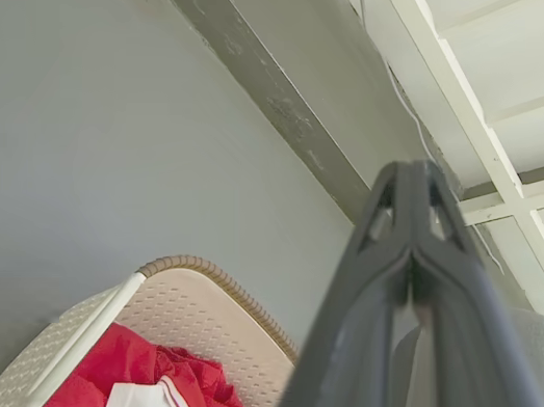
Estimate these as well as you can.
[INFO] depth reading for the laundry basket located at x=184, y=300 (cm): 52
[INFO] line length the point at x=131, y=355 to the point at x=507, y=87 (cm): 90
